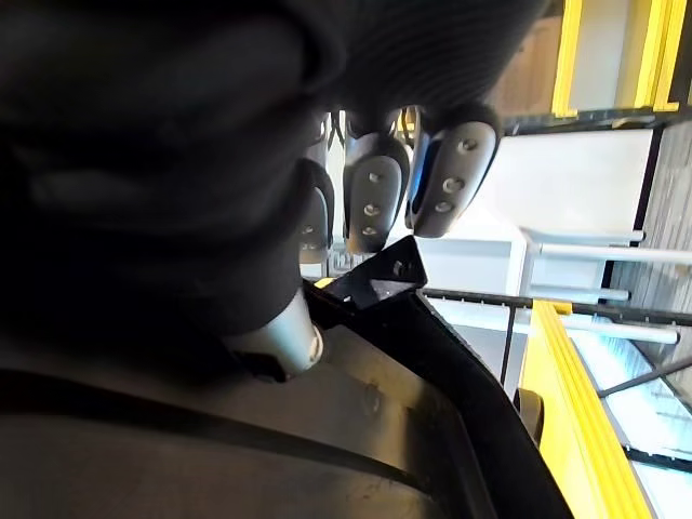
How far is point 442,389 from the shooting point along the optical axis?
184 mm

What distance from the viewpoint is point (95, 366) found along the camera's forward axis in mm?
80

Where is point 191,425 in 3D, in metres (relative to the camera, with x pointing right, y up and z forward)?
(-0.041, -0.044, 0.093)

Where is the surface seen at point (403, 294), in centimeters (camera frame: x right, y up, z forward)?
(3.1, -1.1, 14.6)

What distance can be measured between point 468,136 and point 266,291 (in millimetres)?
66

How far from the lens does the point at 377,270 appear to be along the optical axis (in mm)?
150

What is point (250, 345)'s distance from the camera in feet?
0.28

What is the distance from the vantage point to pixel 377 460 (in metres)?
0.14

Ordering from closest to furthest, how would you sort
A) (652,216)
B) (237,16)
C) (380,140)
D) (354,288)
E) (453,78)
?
(237,16)
(453,78)
(380,140)
(354,288)
(652,216)

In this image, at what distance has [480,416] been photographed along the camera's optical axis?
0.18 metres

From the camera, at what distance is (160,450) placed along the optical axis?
0.09 m

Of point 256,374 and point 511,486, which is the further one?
point 511,486

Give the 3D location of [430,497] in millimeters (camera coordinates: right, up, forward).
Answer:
(46, -108, 153)

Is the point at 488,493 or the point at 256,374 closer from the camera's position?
the point at 256,374

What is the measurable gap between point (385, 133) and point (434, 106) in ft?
0.07

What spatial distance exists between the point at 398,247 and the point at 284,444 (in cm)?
9.3

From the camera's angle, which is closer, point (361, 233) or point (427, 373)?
point (361, 233)

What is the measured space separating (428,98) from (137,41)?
0.181ft

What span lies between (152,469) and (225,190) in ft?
0.26

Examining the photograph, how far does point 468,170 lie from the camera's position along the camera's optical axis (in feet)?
0.31

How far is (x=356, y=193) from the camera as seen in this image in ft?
0.35

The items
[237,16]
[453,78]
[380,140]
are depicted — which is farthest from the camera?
[380,140]
